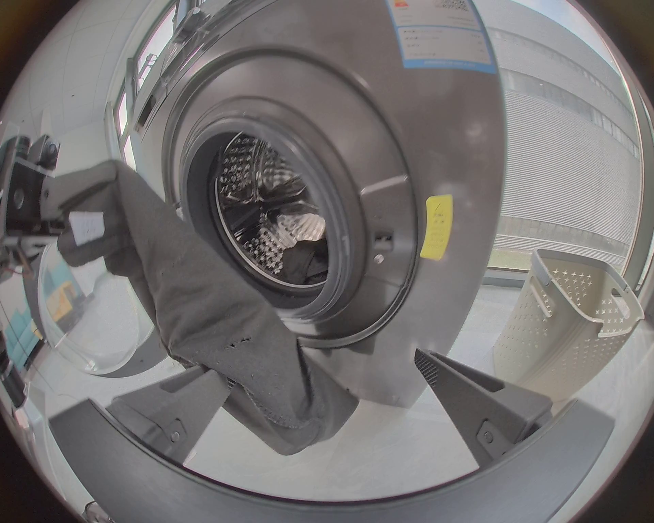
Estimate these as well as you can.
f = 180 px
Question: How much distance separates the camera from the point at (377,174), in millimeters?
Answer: Depth: 131 millimeters.

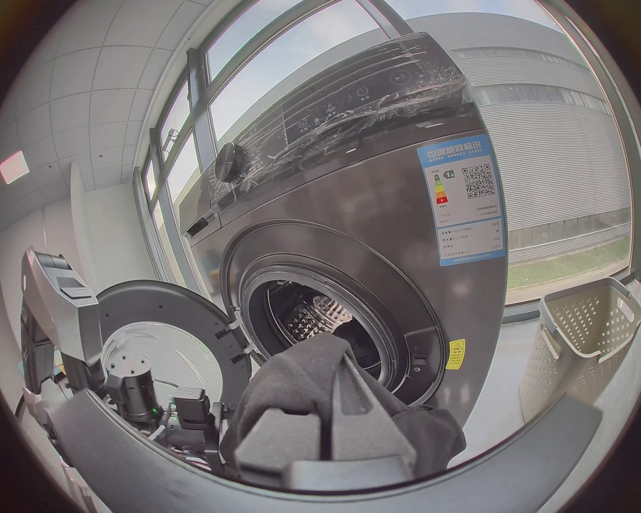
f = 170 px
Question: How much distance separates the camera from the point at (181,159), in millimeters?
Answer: Depth: 1513 millimeters.

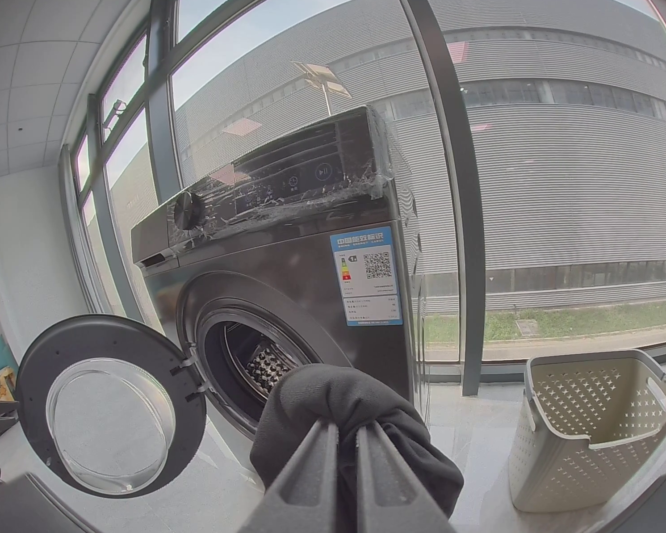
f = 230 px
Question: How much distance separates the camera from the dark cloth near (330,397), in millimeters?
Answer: Depth: 78 millimeters.

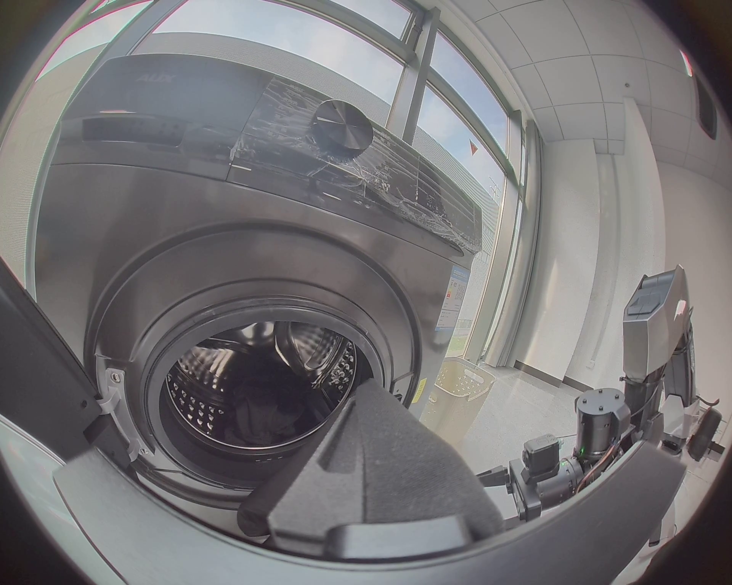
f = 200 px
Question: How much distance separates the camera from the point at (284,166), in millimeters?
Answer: Depth: 141 millimeters.

